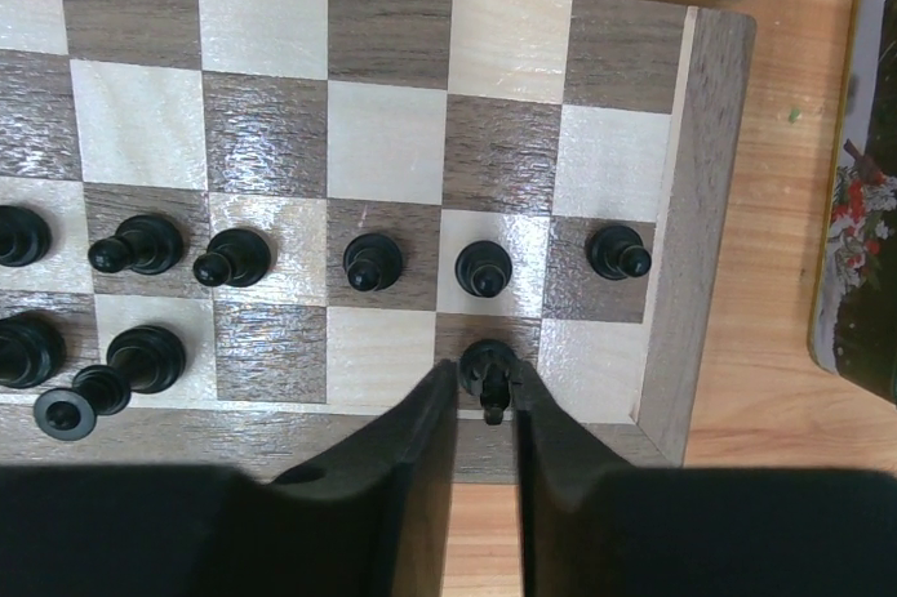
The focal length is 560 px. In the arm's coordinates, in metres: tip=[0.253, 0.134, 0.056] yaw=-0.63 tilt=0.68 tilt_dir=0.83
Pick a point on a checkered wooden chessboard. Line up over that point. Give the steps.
Checkered wooden chessboard: at (445, 121)
Where the gripper would land: (484, 369)
Offset right in the image ≈ -0.009 m
Offset up in the image ≈ 0.067 m
Image right, in the arm's axes = (cos(yaw), sin(yaw)) = (cos(-0.63), sin(-0.63)) = (0.808, -0.589)
Image up, in the arm's axes = (-sin(yaw), cos(yaw)) = (0.589, 0.808)
Move = offset right × image right + offset up × image up = -0.009 × (0.808, -0.589) + 0.067 × (0.589, 0.808) = (0.032, 0.059) m
Goal = tip + move = (0.253, 0.134) + (0.032, 0.059) = (0.285, 0.193) m
Distance to move = √(0.032² + 0.059²) = 0.067 m
Lined up before moving (within 0.02 m)? 0.067 ≥ 0.02, so no
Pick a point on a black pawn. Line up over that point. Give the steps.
Black pawn: at (8, 237)
Where the gripper would land: (484, 369)
Offset right in the image ≈ -0.117 m
Offset up in the image ≈ 0.038 m
Image right, in the arm's axes = (cos(yaw), sin(yaw)) = (cos(-0.63), sin(-0.63)) = (0.808, -0.589)
Image up, in the arm's axes = (-sin(yaw), cos(yaw)) = (0.589, 0.808)
Move = offset right × image right + offset up × image up = -0.117 × (0.808, -0.589) + 0.038 × (0.589, 0.808) = (-0.072, 0.100) m
Goal = tip + move = (0.253, 0.134) + (-0.072, 0.100) = (0.181, 0.234) m
Distance to move = √((-0.072)² + 0.100²) = 0.123 m
Lined up before moving (within 0.02 m)? 0.123 ≥ 0.02, so no
